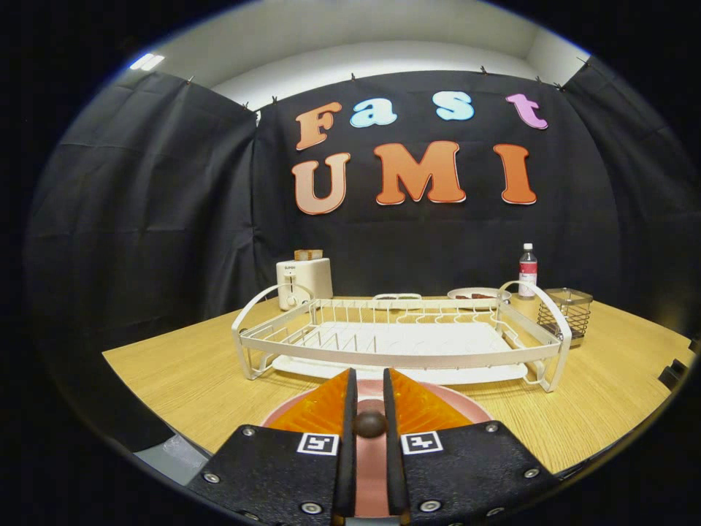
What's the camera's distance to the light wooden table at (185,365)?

Somewhere near 29.5 centimeters.

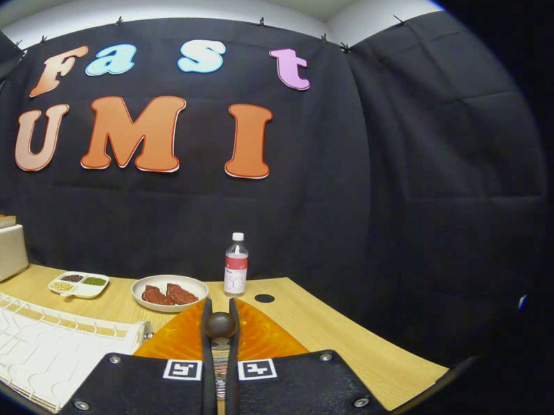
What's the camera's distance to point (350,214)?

Somewhere near 82.7 centimeters.

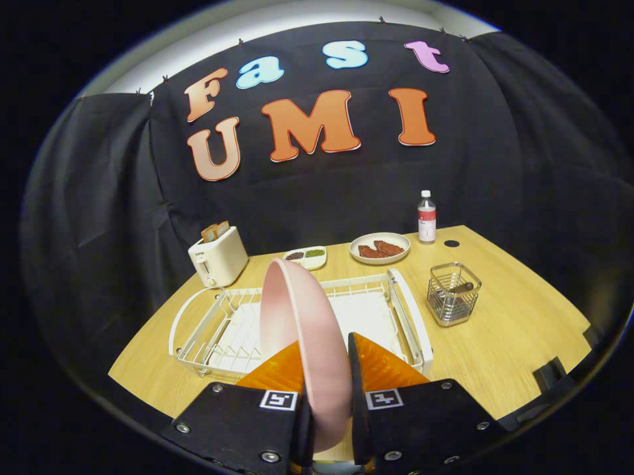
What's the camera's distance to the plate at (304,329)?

Somewhere near 9.1 centimeters.

